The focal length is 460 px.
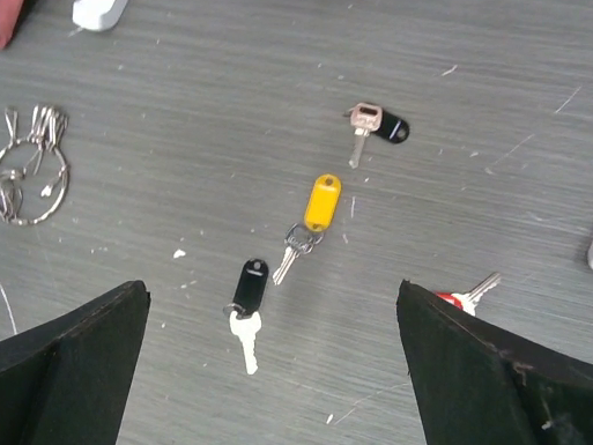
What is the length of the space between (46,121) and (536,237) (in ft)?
1.442

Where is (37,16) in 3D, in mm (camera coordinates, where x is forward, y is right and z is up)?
(436, -254, 202)

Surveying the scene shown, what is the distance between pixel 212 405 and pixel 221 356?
4.1 cm

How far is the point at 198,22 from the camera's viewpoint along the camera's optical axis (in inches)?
16.27

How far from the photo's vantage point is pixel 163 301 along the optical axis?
15.19 inches

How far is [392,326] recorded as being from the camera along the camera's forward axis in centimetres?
36.0

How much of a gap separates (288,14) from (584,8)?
0.237 meters

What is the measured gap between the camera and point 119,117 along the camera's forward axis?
41.2cm

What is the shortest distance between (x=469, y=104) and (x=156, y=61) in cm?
27.6

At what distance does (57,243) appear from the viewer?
0.405 metres

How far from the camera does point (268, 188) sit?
0.386m

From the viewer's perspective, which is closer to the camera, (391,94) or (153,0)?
(391,94)

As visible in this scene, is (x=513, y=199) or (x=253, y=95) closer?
(x=513, y=199)

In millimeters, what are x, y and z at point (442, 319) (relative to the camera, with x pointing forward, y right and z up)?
(110, 35, -23)

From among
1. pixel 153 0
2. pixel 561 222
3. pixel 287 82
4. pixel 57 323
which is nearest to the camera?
pixel 57 323

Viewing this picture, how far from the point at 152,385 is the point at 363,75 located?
318mm

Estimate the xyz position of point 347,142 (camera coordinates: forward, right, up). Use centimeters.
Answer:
(38.3, 4.2, 6.6)

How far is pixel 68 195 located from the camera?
409 mm

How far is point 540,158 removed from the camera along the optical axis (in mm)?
362

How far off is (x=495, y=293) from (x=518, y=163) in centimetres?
10.3

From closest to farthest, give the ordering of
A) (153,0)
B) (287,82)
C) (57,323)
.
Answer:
(57,323)
(287,82)
(153,0)

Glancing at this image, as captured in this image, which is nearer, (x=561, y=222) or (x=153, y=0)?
(x=561, y=222)

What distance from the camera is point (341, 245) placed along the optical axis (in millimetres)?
373
